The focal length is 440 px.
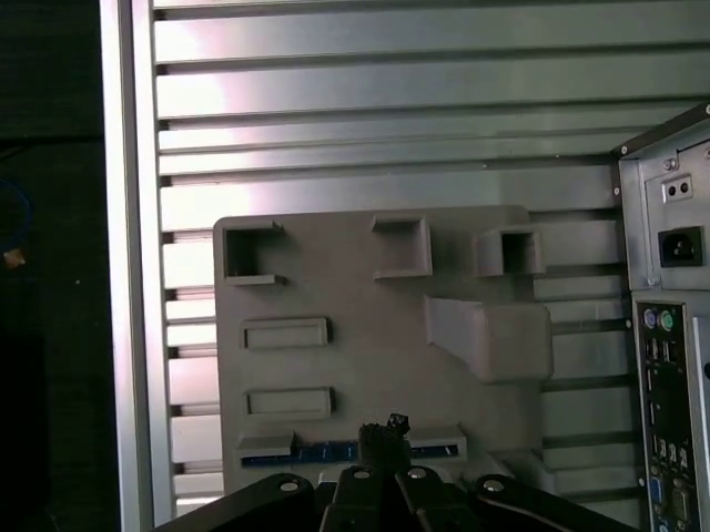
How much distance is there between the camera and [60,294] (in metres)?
1.12

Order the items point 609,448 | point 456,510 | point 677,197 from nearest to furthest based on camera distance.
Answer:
point 456,510
point 677,197
point 609,448

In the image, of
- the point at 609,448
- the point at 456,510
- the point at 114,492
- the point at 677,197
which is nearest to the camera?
the point at 456,510

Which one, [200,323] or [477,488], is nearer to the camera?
[477,488]

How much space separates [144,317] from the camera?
30.1 cm

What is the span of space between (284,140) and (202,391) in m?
0.18

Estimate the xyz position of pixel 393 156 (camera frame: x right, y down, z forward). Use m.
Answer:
(0.028, -0.081, 0.309)

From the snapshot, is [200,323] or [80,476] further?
[80,476]

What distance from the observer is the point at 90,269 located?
3.688 ft

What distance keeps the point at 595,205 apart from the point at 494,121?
0.307ft

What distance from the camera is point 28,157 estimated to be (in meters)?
1.14

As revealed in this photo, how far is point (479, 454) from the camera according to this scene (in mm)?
297

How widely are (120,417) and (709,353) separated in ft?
1.20

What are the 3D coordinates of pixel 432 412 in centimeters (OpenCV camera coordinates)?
(5.3, 9.5, 29.7)

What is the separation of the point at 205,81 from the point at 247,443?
249 mm

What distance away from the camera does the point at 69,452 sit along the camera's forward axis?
1.10m

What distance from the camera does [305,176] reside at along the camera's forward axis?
308 millimetres

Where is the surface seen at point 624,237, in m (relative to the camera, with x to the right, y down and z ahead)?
(0.191, -0.024, 0.308)

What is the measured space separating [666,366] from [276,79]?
1.047 feet

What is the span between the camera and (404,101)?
31.0cm

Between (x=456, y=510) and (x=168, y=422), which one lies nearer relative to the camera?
(x=456, y=510)

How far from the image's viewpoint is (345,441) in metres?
0.29

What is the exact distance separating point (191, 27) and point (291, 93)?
8.7 cm
